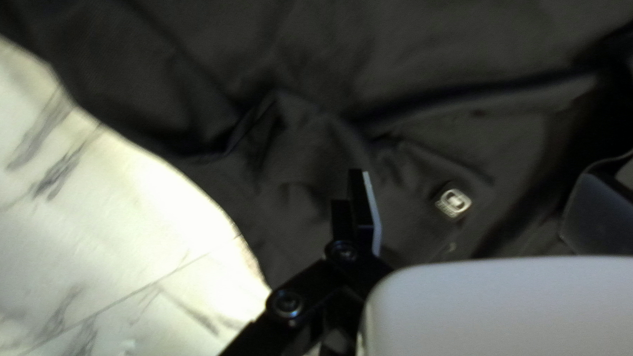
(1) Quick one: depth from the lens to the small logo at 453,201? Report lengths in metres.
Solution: 0.236 m
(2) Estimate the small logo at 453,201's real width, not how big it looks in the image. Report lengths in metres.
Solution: 0.020 m
